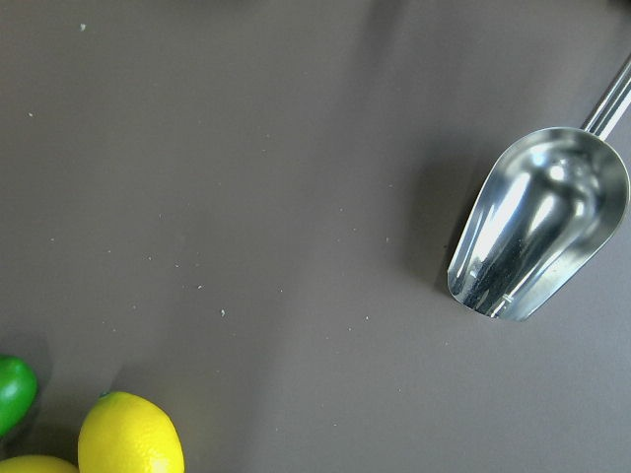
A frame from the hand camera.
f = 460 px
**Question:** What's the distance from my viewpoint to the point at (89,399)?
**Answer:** About 14.2 inches from the camera.

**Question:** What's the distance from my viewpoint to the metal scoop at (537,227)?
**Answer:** About 13.5 inches from the camera.

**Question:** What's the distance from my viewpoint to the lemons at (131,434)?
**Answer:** About 12.2 inches from the camera.

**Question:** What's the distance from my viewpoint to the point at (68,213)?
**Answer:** About 14.4 inches from the camera.

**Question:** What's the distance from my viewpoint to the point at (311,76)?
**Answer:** About 14.5 inches from the camera.

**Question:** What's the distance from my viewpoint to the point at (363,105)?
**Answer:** About 14.4 inches from the camera.

